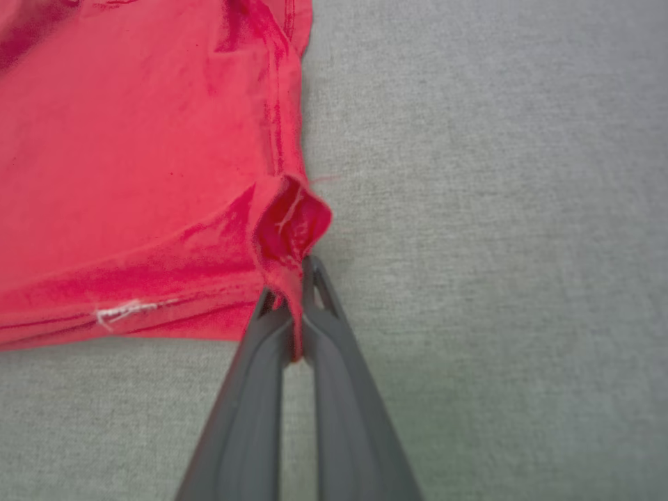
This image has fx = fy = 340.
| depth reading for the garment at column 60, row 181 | 16 cm |
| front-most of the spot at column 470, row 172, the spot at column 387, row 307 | the spot at column 387, row 307 |
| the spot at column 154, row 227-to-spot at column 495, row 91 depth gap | 3 cm |
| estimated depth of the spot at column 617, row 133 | 16 cm |
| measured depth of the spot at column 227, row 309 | 13 cm |
